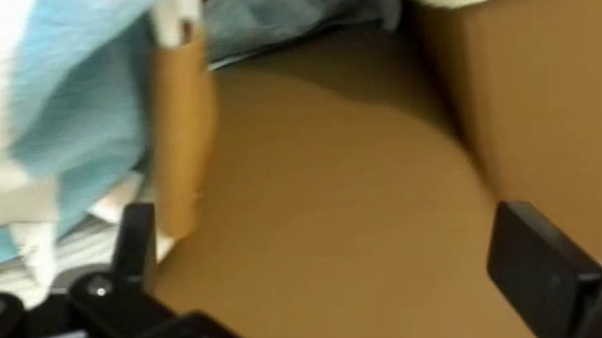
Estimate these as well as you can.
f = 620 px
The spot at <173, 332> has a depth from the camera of 9 centimeters.
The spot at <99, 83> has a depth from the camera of 31 centimeters.
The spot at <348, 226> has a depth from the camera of 40 centimeters.
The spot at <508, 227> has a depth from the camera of 16 centimeters.
